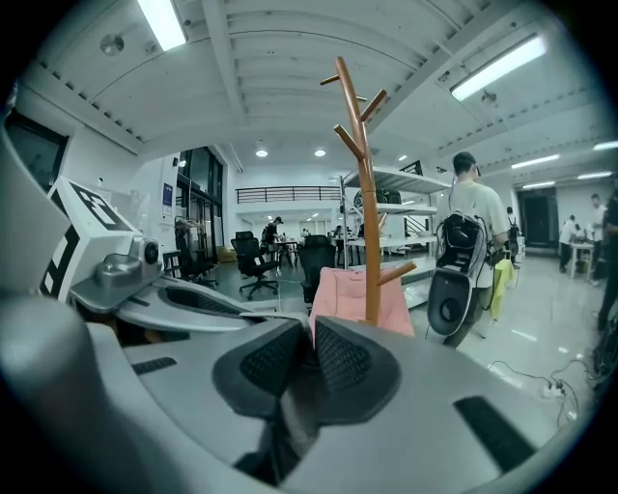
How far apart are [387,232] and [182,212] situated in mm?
5543

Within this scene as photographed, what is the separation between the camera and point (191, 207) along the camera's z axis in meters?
2.99

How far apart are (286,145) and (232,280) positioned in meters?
4.44

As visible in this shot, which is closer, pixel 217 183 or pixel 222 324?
pixel 222 324

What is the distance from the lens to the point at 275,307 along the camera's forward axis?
1.62m

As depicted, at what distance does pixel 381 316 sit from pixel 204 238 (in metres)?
4.39

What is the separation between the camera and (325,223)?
18.194ft

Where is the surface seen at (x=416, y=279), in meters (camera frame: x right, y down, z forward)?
(1.705, 0.565, 2.007)

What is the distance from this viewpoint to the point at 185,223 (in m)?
2.45

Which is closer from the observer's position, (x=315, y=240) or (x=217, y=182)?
(x=315, y=240)

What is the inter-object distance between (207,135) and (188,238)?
7.330 feet

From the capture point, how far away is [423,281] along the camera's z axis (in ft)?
6.23

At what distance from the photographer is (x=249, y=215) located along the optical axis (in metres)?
5.12

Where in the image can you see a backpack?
(470, 242)

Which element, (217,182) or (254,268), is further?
(217,182)

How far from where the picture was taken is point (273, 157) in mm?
4860

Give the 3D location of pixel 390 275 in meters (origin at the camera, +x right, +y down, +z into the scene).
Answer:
(0.152, 0.059, 0.253)

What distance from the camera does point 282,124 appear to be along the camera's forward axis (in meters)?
1.46
